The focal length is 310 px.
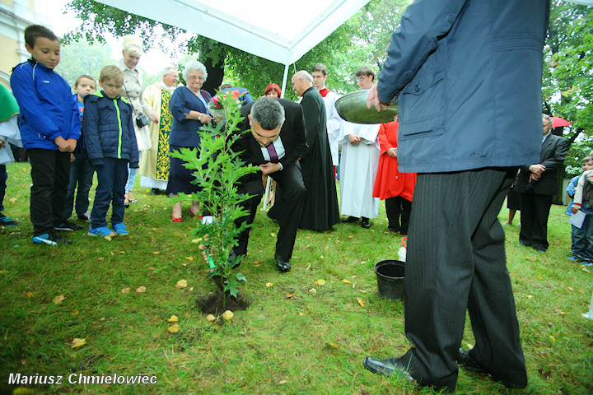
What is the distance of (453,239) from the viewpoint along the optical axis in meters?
1.42

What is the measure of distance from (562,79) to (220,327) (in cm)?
2270

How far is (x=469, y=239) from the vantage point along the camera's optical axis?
1.42 metres

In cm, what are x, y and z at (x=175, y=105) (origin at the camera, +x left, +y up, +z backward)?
(170, 128, -435)

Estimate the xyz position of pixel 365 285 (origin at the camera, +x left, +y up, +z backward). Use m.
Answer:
(-0.64, -0.82, -2.88)

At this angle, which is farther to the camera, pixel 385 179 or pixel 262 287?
pixel 385 179

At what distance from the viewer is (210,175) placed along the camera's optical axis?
6.99 feet

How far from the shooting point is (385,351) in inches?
76.0

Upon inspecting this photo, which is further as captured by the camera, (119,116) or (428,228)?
(119,116)

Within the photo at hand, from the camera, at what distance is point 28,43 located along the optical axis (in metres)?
2.92

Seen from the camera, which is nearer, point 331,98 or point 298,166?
point 298,166

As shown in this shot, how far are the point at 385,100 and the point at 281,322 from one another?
1605mm

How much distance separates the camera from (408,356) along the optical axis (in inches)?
64.6

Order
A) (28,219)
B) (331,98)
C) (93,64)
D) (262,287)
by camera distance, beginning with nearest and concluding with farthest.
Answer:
(262,287) < (28,219) < (331,98) < (93,64)

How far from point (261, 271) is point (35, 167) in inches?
95.8

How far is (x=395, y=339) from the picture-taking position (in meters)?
2.07

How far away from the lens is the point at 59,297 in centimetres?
220

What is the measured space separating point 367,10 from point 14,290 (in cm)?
1472

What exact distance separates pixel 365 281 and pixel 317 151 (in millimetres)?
2276

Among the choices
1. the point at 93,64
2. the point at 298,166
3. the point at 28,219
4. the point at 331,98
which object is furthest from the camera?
the point at 93,64

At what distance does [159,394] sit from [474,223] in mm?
1709

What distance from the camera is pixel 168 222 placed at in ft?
14.6

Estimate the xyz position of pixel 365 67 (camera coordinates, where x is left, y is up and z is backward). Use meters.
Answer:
(-1.06, 2.01, -4.82)
